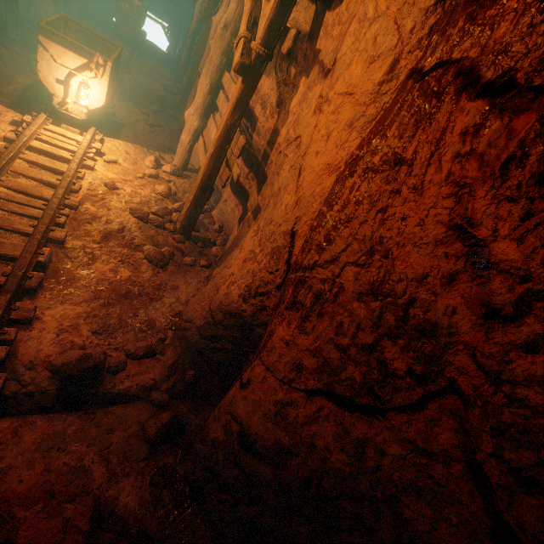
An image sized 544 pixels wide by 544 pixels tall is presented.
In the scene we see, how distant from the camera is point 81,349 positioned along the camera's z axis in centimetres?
276

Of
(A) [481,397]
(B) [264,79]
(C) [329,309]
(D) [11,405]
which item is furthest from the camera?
(B) [264,79]

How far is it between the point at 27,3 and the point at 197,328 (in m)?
12.4

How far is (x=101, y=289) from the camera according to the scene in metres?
3.35

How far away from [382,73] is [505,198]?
1.48 metres

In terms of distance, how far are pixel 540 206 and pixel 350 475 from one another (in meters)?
1.69

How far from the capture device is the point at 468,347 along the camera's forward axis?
4.12ft

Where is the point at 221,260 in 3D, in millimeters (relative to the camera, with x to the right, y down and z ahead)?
(-856, -194, 4605)

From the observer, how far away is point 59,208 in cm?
375

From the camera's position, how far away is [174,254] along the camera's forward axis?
14.4ft

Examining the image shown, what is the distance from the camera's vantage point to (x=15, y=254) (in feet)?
9.85

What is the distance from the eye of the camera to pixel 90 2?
13.1 metres

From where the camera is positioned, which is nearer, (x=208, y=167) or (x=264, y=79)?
(x=208, y=167)

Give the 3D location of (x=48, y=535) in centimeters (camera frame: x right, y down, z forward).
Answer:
(-135, 159, 164)

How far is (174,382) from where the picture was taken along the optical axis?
3000mm

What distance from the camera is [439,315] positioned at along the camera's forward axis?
1386mm

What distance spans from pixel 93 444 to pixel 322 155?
318 cm

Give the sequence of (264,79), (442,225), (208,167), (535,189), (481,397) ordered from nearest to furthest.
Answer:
(535,189) < (481,397) < (442,225) < (208,167) < (264,79)

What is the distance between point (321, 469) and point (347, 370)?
642mm

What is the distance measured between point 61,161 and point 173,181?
1.97 m

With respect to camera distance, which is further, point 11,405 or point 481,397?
point 11,405

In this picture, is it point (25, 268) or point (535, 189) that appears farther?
point (25, 268)

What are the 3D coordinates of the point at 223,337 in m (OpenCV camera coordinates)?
(-0.56, 0.76, 3.15)
